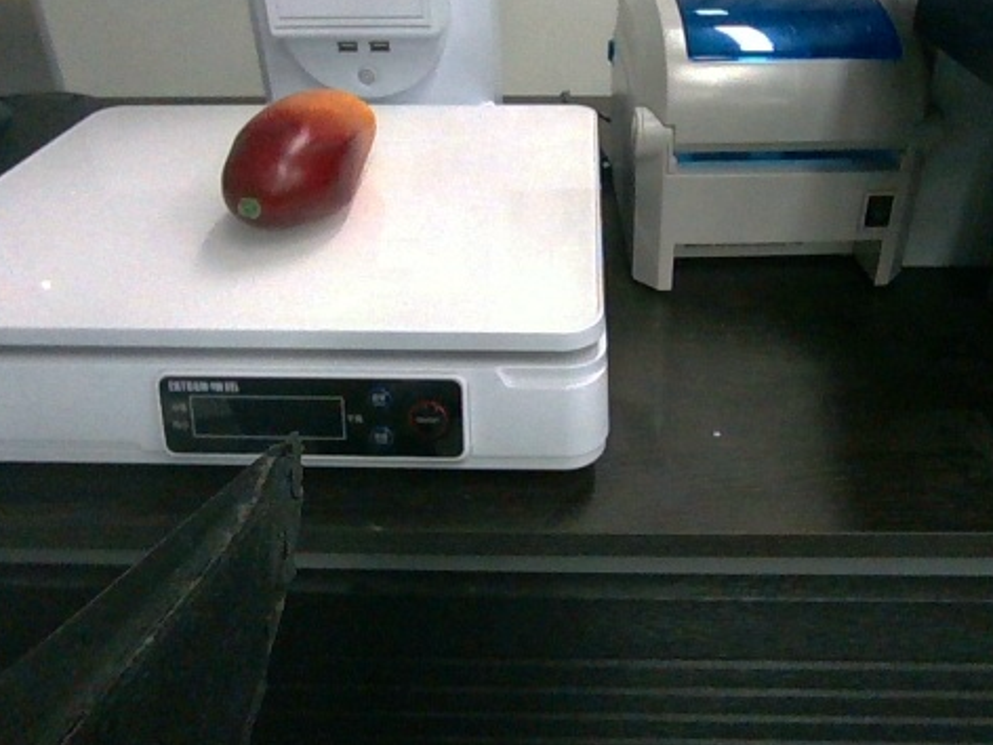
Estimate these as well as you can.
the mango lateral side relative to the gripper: Left.
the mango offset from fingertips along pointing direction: 29.9 cm.
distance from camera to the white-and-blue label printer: 48.7 cm.
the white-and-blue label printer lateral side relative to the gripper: Right.
